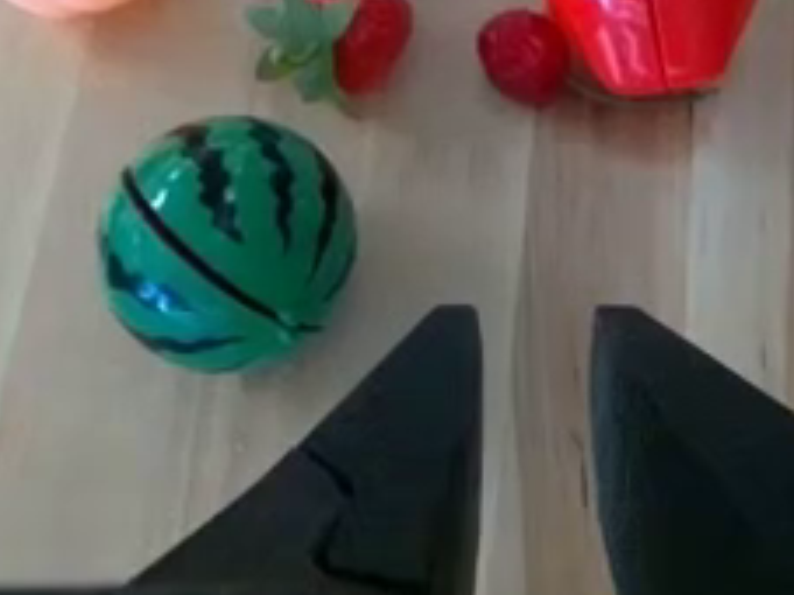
Input: If the image is split into two equal columns numbered 0 and 1 from the right, which holds the striped green ball, column 0 or column 1? Answer in JSON.
Output: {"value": "column 1"}
Input: If this photo were printed across a two-page spread, which page would the striped green ball be on, left or right? Answer in JSON.
Output: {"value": "left"}
